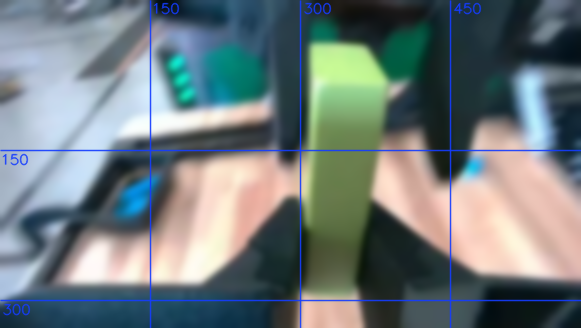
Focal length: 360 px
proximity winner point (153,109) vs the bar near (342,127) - The bar near (342,127).
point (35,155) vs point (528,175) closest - Point (528,175).
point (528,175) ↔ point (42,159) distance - 2.8 m.
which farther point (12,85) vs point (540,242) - Point (12,85).
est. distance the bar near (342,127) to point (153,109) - 2.9 m.
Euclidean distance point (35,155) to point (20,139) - 0.4 m.
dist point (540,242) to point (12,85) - 4.4 m.
